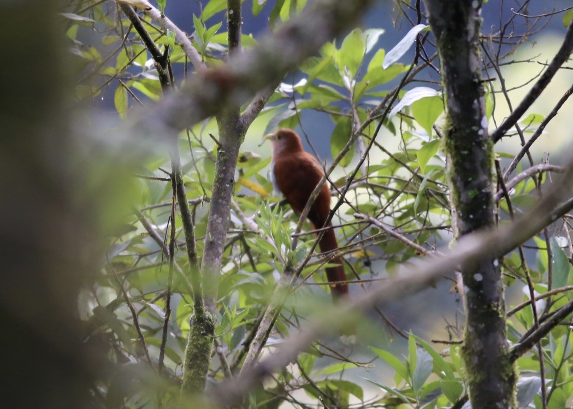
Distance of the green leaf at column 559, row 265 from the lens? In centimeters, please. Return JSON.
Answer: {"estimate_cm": 175.0}
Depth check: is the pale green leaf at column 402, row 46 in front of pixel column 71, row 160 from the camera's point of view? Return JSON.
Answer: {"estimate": false}
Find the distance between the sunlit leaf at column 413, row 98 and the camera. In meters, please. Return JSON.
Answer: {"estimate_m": 1.703}
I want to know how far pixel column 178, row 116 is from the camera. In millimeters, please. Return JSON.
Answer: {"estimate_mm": 990}
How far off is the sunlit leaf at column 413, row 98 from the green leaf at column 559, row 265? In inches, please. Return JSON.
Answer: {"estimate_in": 19.8}
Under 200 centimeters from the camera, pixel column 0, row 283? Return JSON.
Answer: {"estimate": true}
